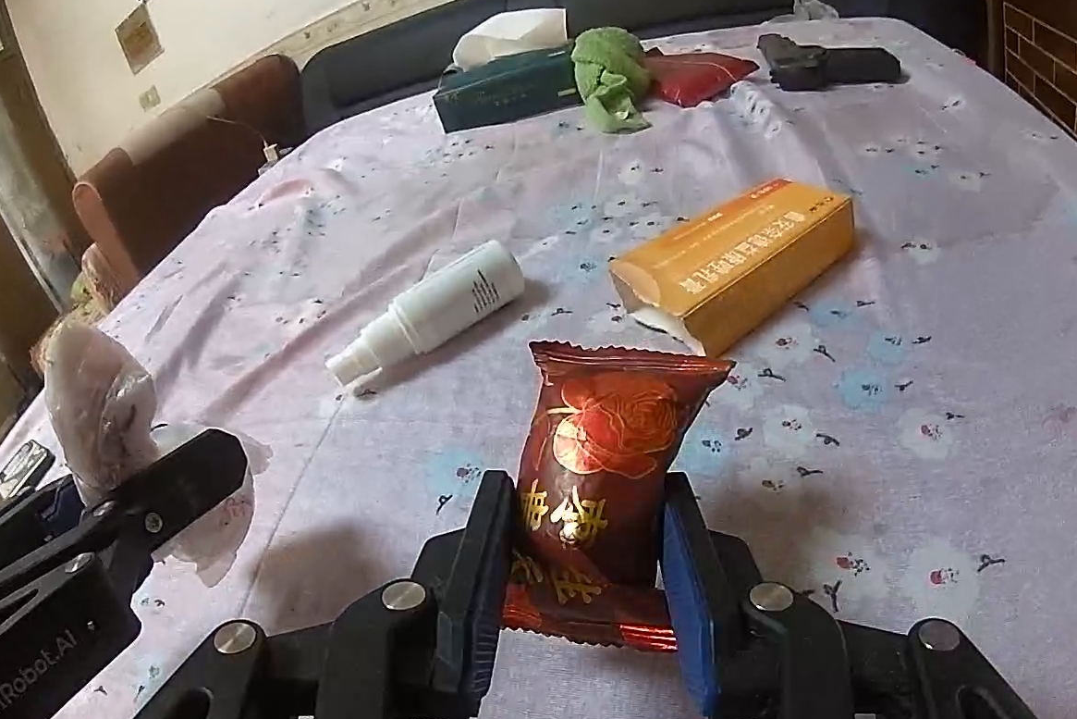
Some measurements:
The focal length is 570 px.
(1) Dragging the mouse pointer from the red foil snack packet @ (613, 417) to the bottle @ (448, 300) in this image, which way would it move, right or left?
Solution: left
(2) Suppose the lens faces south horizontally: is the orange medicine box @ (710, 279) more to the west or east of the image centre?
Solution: west
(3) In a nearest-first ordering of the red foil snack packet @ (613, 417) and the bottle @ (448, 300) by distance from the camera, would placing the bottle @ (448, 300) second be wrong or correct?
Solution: correct
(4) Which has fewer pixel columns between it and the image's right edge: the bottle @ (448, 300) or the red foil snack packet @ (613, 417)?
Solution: the red foil snack packet
